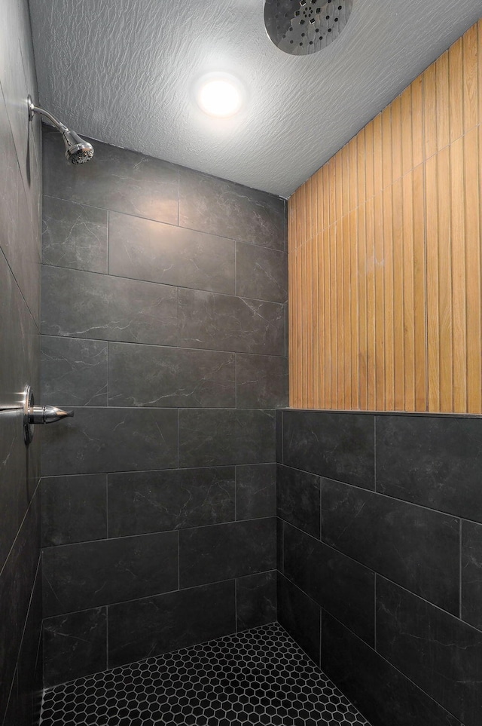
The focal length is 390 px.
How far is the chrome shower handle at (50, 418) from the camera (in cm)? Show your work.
Endpoints: (27, 386), (27, 445)
Actual size: about 17.1 cm
Size in pixels = 445 - 386 = 59 px
Distance from the camera = focal length * actual size / size in pixels = 390 * 17.1 / 59 = 113.0 cm
